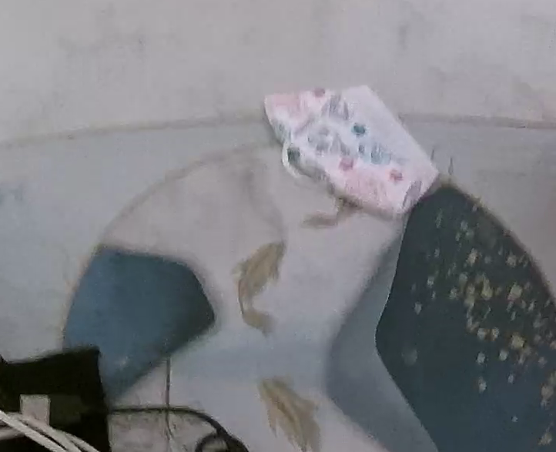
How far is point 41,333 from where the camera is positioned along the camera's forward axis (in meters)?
0.250

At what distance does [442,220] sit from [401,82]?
0.382 ft

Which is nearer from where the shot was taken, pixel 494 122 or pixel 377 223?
pixel 377 223

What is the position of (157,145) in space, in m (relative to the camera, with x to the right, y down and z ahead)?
(-0.068, -0.047, 0.323)

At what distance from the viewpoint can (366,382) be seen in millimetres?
243

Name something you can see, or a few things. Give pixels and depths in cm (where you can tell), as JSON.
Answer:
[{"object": "floral pouch", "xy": [350, 148], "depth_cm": 32.4}, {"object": "patterned mat", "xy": [446, 316], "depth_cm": 26.5}, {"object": "white cable", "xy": [15, 431]}]

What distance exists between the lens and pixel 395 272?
0.278m

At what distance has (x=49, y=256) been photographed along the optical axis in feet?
0.906

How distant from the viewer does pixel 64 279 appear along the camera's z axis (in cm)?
26.8

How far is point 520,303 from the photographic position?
10.71 inches

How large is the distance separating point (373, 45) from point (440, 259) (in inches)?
7.15

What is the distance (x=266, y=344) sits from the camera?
252mm

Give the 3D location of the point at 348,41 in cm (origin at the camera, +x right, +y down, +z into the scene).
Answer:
(4.7, -13.2, 39.3)

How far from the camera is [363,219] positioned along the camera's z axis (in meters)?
0.297

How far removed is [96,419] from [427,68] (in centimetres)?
30.5

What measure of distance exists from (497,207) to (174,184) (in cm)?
17.8

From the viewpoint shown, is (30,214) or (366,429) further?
(30,214)

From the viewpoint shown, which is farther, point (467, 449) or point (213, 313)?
point (213, 313)
